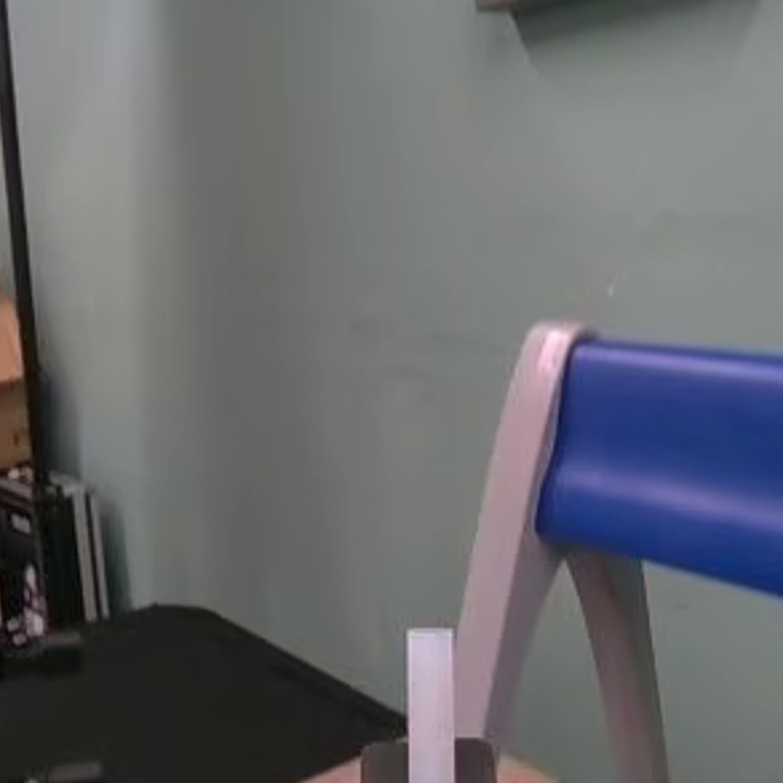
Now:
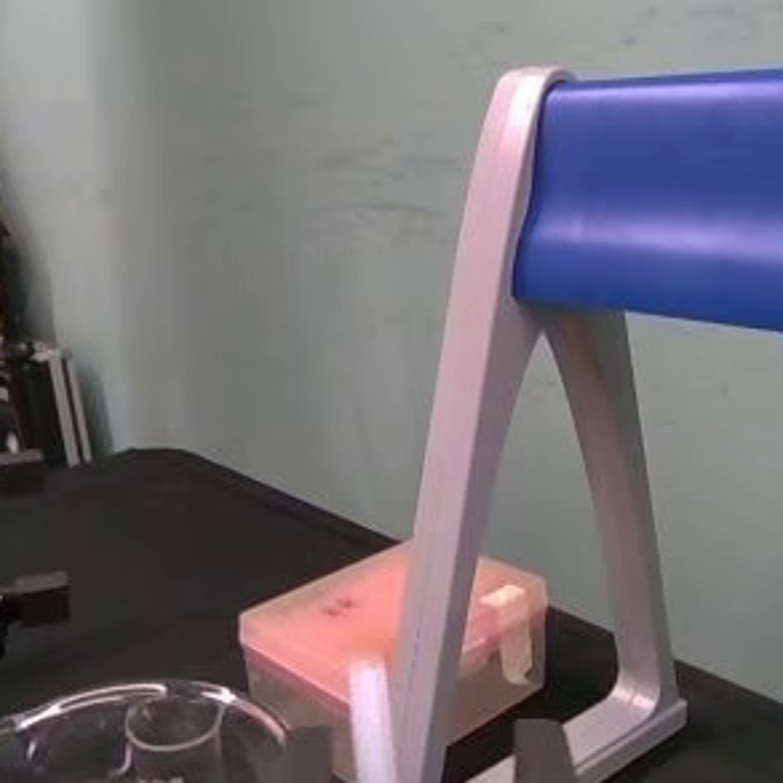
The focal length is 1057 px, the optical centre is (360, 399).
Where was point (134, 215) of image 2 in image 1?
[167, 361]
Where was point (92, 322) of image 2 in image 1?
[116, 458]
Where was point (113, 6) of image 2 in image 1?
[161, 167]
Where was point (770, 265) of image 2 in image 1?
[774, 535]
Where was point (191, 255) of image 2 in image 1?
[219, 404]
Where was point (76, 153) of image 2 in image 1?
[114, 298]
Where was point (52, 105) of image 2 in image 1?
[95, 252]
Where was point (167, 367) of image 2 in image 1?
[188, 510]
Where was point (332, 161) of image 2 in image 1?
[362, 328]
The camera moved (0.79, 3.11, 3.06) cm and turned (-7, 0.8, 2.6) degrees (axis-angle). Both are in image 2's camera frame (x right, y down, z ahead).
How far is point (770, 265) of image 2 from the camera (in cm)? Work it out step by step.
Match in image 1: (774, 535)
Lens distortion: small
With the camera's turn undone = (774, 535) rotated by (7, -0.8, -2.6) degrees = (757, 386)
Disparity in y = 386 - 265 = 121 px
Pixels from centre = 386 - 399 = -13 px
Depth = (focal length * move down - pixels from centre * move ahead) / disparity = (1057 * 3.11 - (-13) * 3.06) / 121 = (3287.27 - (-39.78)) / 121 = 3327.05 / 121 = 27.5 cm
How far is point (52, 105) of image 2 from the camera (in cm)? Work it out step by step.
Match in image 1: (95, 252)
Lens distortion: small
With the camera's turn undone = (95, 252) rotated by (7, -0.8, -2.6) degrees = (63, 130)
Disparity in y = 130 - 105 = 25 px
Pixels from centre = 130 - 399 = -269 px
Depth = (focal length * move down - pixels from centre * move ahead) / disparity = (1057 * 3.11 - (-269) * 3.06) / 25 = (3287.27 - (-823.14)) / 25 = 4110.41 / 25 = 164.4 cm
